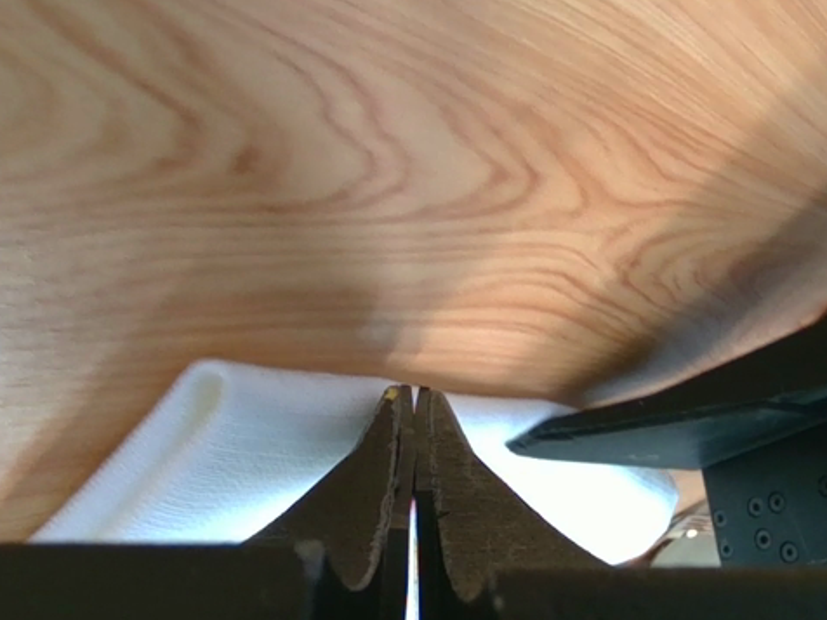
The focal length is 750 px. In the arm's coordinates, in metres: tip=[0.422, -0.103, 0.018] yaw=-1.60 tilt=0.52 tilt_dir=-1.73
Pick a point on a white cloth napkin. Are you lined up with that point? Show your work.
White cloth napkin: pixel (251, 428)
Going straight down, the gripper lands at: (389, 357)
Offset right in the image ≈ -0.031 m
Offset up in the image ≈ 0.014 m, after correcting for the viewing angle (in raw pixels, the point is below the landing spot)
Image right, in the arm's axes = (cos(yaw), sin(yaw)) = (cos(-1.60), sin(-1.60)) = (-0.029, -1.000)
Image up, in the arm's axes = (-sin(yaw), cos(yaw)) = (1.000, -0.029)
Move = offset right × image right + offset up × image up = -0.031 × (-0.029, -1.000) + 0.014 × (1.000, -0.029) = (0.015, 0.031) m
Goal = tip + move = (0.422, -0.103) + (0.015, 0.031) = (0.437, -0.072) m
Length of the move = √(0.015² + 0.031²) = 0.034 m
Lined up (within 0.02 m)? 0.034 ≥ 0.02, so no
